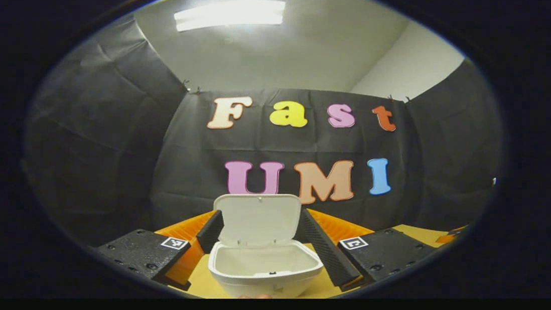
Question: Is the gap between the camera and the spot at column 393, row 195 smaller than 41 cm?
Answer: No.

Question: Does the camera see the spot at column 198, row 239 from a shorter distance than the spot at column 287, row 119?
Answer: Yes.

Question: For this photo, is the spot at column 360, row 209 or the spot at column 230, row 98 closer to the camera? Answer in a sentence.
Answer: It looks like the spot at column 360, row 209 is nearer.

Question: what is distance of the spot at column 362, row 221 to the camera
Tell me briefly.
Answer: About 78.6 cm.

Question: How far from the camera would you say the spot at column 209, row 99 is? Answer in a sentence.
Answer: That's 98.4 cm.

